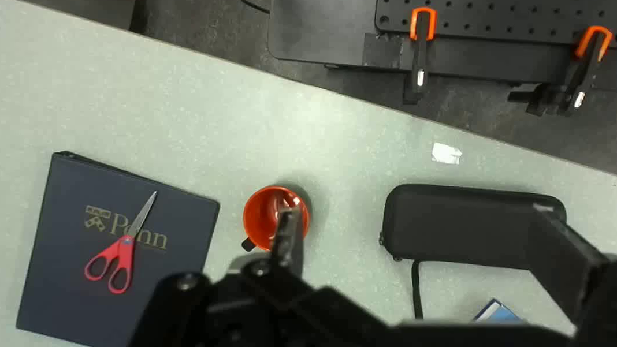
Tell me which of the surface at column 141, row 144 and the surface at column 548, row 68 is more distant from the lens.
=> surface at column 141, row 144
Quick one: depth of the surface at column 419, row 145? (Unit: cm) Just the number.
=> 59.8
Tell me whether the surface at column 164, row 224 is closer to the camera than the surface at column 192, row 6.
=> Yes.
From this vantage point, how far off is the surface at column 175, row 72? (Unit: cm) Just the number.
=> 64.9
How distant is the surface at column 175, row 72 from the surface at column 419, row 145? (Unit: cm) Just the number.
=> 37.7
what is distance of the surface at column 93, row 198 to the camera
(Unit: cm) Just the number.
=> 66.9
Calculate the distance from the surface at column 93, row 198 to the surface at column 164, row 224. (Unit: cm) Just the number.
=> 11.5
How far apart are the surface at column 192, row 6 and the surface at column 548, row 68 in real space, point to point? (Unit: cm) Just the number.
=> 120.8
